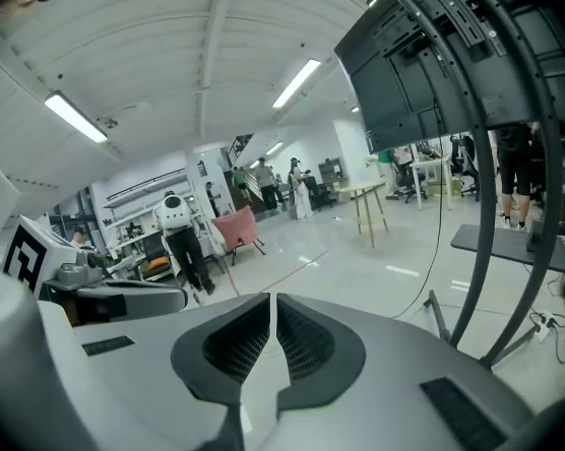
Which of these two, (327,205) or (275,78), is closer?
(275,78)

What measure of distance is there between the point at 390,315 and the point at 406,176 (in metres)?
2.987

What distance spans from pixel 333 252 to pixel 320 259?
0.206 metres

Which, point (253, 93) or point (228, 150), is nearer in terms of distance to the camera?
point (253, 93)

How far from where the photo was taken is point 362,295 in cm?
109.5

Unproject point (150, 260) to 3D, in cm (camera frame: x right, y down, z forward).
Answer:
(-215.2, 60.7, 201.7)

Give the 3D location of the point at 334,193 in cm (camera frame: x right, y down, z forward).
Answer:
(154.2, -92.9, 433.7)

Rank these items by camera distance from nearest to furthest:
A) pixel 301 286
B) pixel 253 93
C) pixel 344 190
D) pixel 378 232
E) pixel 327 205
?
pixel 301 286, pixel 344 190, pixel 378 232, pixel 253 93, pixel 327 205

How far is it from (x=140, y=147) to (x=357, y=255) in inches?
173.07

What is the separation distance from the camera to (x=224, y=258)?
112.11 inches

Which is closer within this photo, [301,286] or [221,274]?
[301,286]

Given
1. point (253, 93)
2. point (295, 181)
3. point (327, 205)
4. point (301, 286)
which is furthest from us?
point (327, 205)

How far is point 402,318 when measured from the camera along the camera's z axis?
765 mm

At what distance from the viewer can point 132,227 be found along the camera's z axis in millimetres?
2139

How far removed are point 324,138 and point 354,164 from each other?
1.159m

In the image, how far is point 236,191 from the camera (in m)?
4.110

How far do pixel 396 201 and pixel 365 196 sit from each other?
6.322ft

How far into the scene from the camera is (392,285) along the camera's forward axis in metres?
1.047

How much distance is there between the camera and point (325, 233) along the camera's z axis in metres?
2.580

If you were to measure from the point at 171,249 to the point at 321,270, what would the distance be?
5.848ft

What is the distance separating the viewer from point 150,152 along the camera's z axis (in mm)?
2553

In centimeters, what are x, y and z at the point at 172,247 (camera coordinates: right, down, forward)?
(-132.7, 27.9, 160.0)

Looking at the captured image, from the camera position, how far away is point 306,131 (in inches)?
177.71
